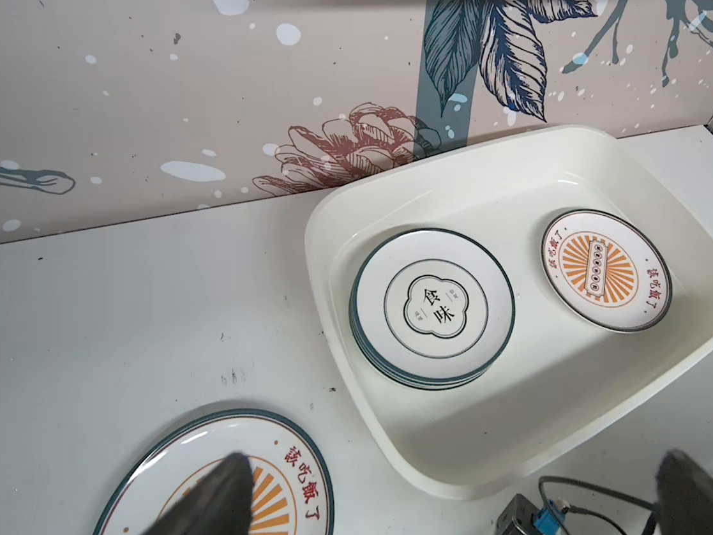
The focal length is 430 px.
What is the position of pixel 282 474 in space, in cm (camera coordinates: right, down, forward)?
(-5.9, 17.0, 42.6)

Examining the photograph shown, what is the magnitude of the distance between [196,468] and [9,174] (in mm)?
338

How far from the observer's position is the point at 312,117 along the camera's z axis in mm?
542

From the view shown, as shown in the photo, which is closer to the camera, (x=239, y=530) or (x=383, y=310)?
(x=239, y=530)

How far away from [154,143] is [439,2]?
0.348 metres

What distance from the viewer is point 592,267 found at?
0.527 meters

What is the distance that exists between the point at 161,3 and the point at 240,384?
340 mm

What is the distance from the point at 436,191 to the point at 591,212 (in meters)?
0.231

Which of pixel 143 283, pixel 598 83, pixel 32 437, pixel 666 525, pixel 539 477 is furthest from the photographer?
pixel 598 83

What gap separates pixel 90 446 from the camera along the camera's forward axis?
454 millimetres

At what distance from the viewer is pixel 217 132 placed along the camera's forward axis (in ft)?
1.747

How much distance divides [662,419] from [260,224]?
0.522 metres

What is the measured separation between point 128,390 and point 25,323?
0.429 ft

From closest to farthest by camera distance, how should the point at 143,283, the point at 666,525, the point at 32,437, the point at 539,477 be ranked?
the point at 666,525 < the point at 539,477 < the point at 32,437 < the point at 143,283

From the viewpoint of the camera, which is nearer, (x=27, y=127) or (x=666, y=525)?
(x=666, y=525)

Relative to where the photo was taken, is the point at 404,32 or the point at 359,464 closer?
the point at 359,464

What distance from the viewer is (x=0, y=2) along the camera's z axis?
0.398 meters

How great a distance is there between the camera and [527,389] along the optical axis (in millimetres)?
456

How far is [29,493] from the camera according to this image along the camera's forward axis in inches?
17.21

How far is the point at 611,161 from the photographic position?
1.810 feet

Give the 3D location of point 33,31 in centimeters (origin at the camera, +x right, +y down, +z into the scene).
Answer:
(-26.5, -18.9, 41.8)

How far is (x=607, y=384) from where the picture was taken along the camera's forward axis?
45.2 centimetres

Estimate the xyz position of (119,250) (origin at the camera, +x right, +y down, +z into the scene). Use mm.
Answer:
(-258, -22, 562)
